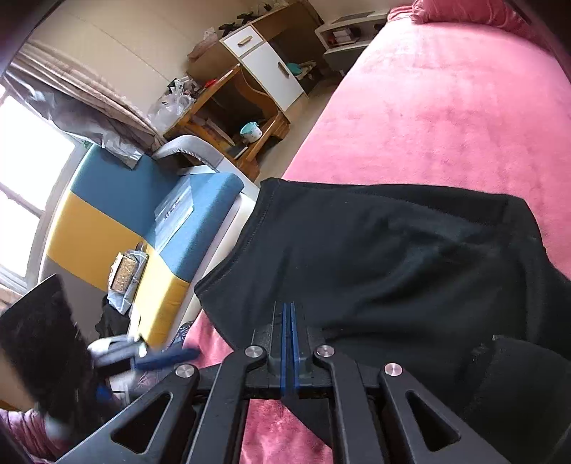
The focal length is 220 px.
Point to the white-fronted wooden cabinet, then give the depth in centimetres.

271,67, 99.1 cm

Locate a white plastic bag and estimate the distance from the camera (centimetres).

171,103, 78.2 cm

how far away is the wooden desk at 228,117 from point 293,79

50.3 cm

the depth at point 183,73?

102.9 cm

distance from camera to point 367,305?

15.1 cm

